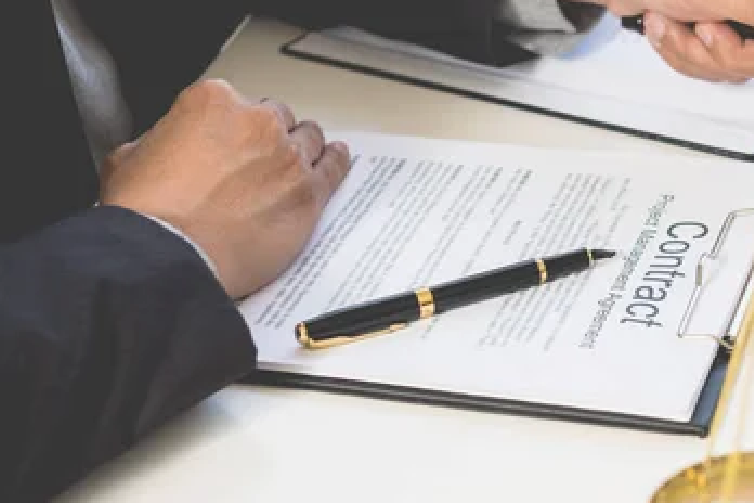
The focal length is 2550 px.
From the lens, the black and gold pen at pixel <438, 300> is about 106 cm away.
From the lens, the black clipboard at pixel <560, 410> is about 100 cm away.
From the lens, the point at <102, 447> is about 99 cm away.
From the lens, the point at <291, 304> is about 109 cm away.
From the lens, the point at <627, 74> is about 127 cm away.
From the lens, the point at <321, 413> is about 102 cm away.
